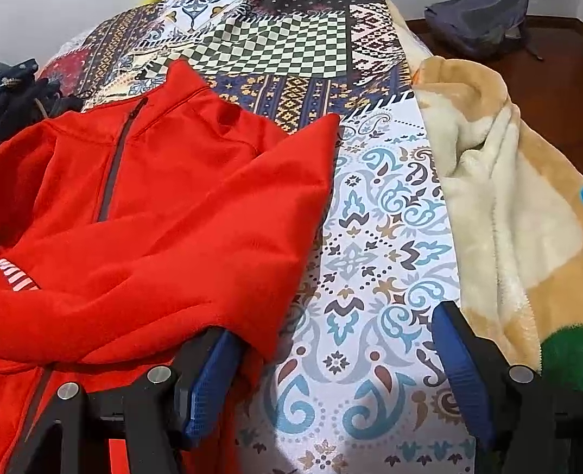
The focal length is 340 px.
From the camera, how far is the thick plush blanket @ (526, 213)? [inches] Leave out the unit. 6.4
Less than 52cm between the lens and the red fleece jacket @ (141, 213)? yes
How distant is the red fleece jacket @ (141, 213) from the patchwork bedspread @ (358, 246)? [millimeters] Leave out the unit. 191
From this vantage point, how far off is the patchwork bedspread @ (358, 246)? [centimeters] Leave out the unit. 15.3
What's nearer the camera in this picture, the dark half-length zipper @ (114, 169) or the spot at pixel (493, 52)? dark half-length zipper @ (114, 169)
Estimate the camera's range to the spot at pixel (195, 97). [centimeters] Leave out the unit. 30.4
